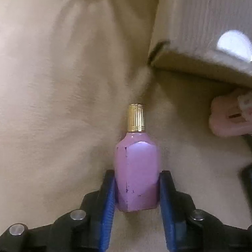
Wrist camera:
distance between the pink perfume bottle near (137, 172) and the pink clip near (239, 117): 3.2 in
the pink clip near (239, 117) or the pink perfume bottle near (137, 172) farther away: The pink clip
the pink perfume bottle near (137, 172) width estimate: 1.0 in
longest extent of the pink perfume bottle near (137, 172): 2.5 in
